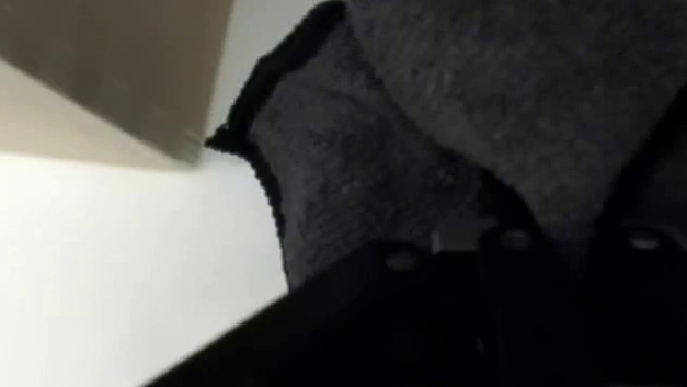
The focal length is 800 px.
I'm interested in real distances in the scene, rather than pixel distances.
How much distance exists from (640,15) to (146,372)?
0.137 m

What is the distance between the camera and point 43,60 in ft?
0.469

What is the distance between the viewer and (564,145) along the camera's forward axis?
0.135 metres

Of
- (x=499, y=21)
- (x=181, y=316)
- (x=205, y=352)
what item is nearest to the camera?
(x=205, y=352)

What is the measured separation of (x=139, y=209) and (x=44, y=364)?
0.141ft

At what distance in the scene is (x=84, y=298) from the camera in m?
0.205

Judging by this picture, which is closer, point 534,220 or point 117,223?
point 534,220

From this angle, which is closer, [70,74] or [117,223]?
[70,74]

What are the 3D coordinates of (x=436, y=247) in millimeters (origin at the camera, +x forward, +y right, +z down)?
(140, 16, 9)

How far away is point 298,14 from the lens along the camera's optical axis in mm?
206

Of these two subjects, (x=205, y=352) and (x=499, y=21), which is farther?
(x=499, y=21)

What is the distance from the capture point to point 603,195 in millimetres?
135

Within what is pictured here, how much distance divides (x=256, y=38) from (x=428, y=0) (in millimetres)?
84

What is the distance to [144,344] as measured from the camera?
0.199 m

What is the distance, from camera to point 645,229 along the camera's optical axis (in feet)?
0.429

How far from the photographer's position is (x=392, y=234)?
146mm

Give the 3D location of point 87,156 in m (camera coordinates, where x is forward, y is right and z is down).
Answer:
(0.204, -0.064, -0.010)

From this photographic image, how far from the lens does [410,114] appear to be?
0.143m

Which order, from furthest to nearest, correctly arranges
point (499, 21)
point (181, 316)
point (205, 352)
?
point (181, 316)
point (499, 21)
point (205, 352)

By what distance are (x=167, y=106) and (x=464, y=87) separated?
7.9 centimetres

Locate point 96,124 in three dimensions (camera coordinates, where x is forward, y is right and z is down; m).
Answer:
(0.167, -0.051, -0.014)

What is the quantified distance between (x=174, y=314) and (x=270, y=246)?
0.028m

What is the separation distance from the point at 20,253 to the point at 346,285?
12.7cm
